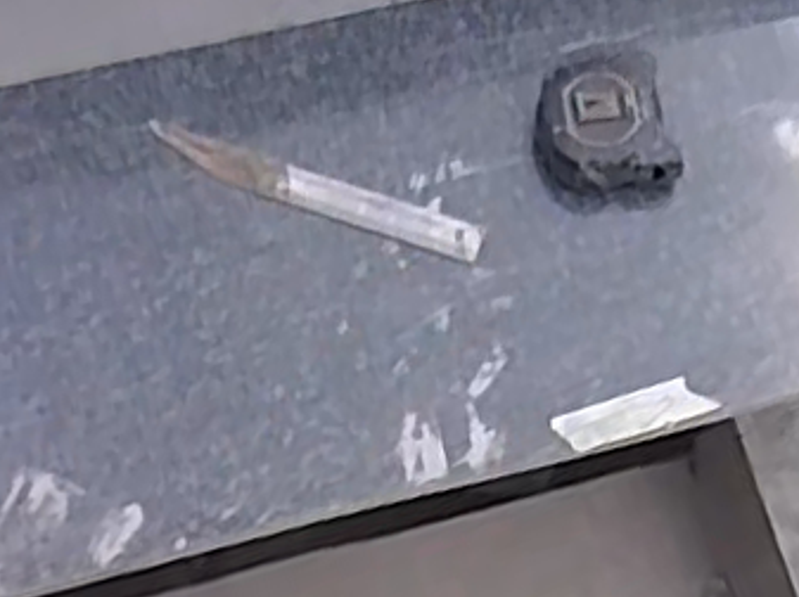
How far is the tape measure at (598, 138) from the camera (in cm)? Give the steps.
Edge pixels: (599, 47), (599, 208)
True size parallel to the image plane ~ 10.3 cm
Apparent size = 208 - 47 = 161 px
Focal length ~ 1310 px
Depth = focal length * true size / apparent size = 1310 * 10.3 / 161 = 83.8 cm
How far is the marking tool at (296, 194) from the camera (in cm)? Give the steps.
Edge pixels: (148, 129), (483, 242)
True size parallel to the image plane ~ 22.4 cm
Apparent size = sqrt((483 - 148)**2 + (242 - 129)**2) = 354 px
Depth = focal length * true size / apparent size = 1310 * 22.4 / 354 = 82.9 cm
